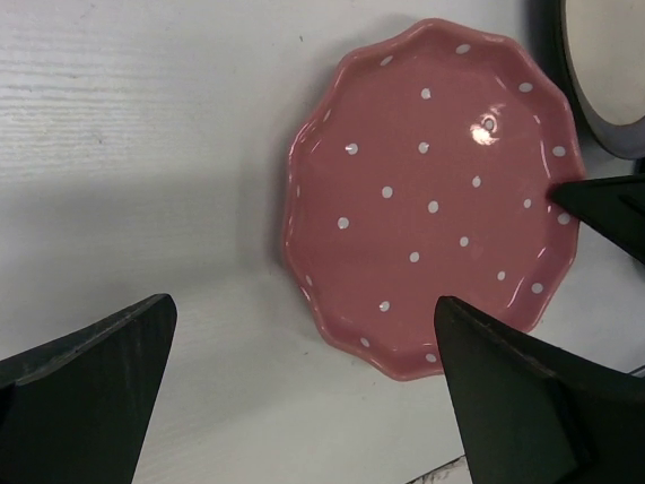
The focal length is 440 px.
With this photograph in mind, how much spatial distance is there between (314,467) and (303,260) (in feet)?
0.445

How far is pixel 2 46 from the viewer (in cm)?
16.5

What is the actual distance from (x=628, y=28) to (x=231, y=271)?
1.233 feet

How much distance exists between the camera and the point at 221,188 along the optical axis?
0.705 ft

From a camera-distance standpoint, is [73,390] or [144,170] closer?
[73,390]

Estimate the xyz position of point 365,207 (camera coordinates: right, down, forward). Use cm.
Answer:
(2.3, -1.9, 24.2)

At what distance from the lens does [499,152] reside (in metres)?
0.266

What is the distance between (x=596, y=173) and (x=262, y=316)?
0.316 metres

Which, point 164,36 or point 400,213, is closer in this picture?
point 164,36

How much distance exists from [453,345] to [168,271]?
0.137 meters

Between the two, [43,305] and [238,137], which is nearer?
[43,305]

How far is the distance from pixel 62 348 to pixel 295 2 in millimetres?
194

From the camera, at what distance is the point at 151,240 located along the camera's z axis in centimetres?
20.2

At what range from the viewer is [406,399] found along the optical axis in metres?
0.300

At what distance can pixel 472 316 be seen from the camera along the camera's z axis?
11.9 cm

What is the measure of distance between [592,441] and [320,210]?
178 mm

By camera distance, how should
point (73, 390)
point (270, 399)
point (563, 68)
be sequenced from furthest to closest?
1. point (563, 68)
2. point (270, 399)
3. point (73, 390)

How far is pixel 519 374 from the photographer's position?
88mm

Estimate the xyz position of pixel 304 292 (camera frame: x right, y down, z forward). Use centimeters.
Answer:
(-0.9, 2.6, 22.4)

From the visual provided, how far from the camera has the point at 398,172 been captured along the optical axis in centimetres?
24.7

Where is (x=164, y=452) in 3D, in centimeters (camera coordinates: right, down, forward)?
(-8.0, 10.6, 21.8)

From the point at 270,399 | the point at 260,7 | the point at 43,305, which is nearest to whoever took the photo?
the point at 43,305

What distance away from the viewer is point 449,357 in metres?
0.135
